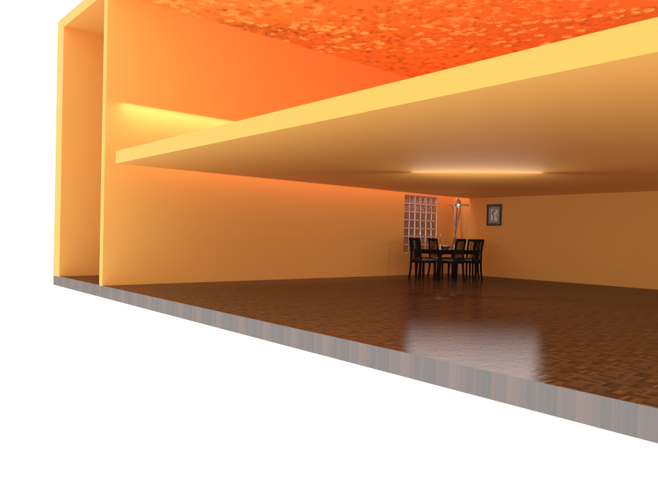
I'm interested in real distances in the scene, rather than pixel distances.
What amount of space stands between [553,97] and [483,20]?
6.03 m

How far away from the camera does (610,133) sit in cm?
501

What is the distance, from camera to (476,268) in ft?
39.1

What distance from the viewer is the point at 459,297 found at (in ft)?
26.5

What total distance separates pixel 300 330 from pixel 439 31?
6.68 meters

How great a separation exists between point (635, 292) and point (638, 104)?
653 cm

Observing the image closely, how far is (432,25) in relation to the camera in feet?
31.0

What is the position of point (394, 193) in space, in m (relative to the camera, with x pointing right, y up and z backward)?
(1.37, 1.10, -12.35)

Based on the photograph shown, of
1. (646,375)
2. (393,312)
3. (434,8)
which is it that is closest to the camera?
(646,375)

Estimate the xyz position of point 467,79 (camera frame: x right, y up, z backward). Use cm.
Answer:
(86, 104, -370)

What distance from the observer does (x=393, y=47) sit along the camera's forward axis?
34.9 ft

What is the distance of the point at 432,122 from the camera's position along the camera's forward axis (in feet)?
15.6

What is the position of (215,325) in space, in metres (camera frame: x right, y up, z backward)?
(-1.16, -0.80, -6.04)

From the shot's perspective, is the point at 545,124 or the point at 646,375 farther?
the point at 545,124

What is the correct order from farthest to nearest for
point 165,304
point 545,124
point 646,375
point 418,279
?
point 418,279
point 165,304
point 545,124
point 646,375

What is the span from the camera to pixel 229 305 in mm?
6525

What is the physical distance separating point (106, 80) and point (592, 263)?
8.99 m

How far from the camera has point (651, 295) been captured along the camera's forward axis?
913 centimetres

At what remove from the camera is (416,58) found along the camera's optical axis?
11.2 meters

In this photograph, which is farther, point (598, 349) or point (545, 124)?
point (545, 124)

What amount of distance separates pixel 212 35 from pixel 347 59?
2.91 m

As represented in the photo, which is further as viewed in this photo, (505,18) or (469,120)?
(505,18)

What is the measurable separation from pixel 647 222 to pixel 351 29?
614 centimetres
